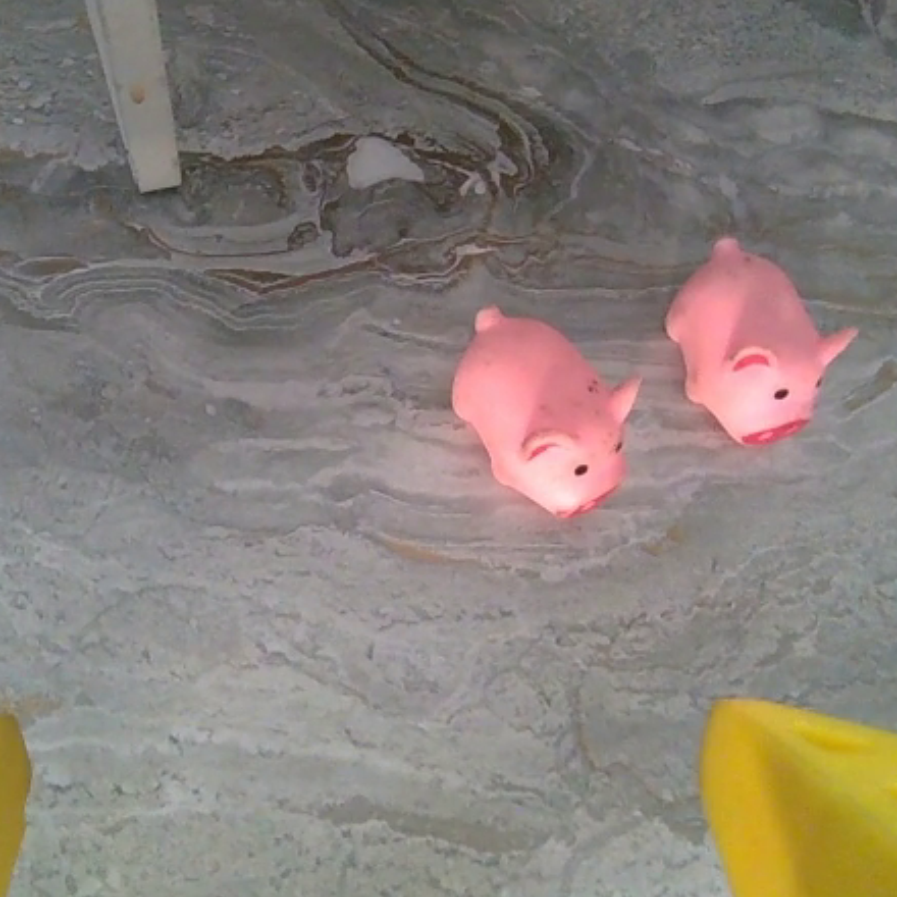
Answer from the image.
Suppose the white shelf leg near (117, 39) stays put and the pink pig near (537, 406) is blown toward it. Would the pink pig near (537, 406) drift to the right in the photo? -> No.
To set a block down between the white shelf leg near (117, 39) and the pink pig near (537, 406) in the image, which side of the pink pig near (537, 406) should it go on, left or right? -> Left.
